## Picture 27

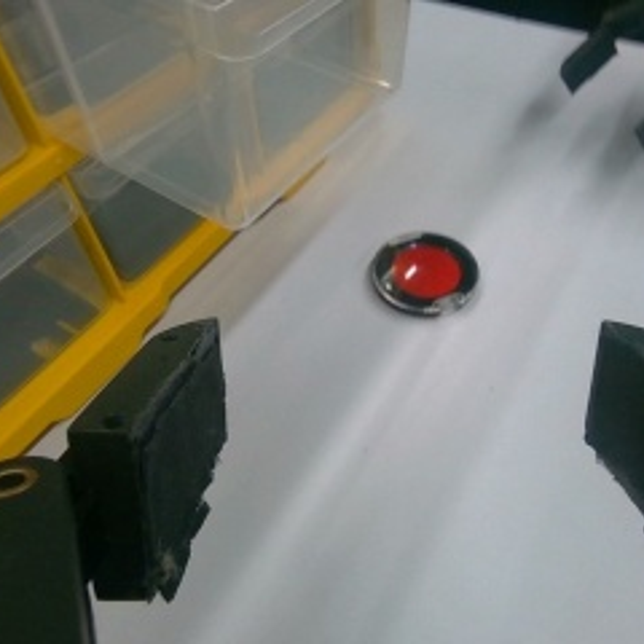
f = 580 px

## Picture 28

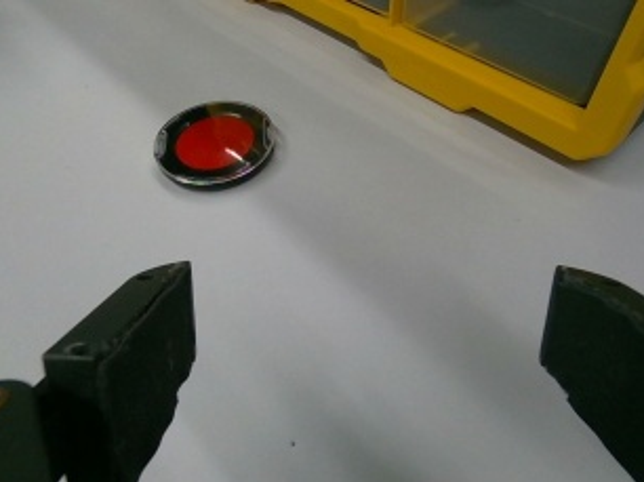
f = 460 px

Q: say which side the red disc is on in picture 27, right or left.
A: right
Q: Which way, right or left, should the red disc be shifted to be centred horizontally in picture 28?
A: right
